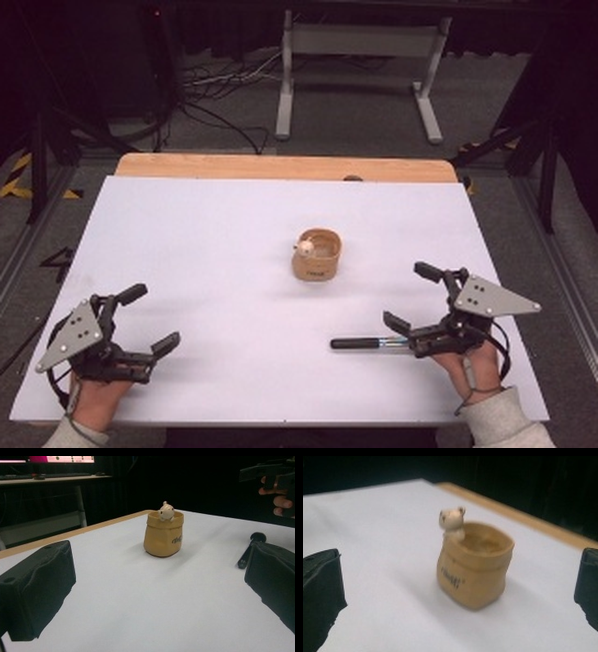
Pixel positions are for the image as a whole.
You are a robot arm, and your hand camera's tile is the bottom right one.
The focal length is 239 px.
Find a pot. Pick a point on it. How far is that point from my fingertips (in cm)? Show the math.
Where the fingertips would meet: at (455, 554), depth ≈ 11.2 cm
Pot: at (473, 568), depth ≈ 24.2 cm
Forward = object depth - fingertip depth = 24.2 - 11.2 = 13.0 cm
Right of the fingertips ≈ 2.9 cm
Down from the fingertips ≈ 2.2 cm
Distance = √(forward² + right² + down²) = √(13.0² + 2.9² + 2.2²) = 13.5 cm
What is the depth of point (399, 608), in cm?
26.9
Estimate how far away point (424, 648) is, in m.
0.227
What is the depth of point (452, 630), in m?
0.247
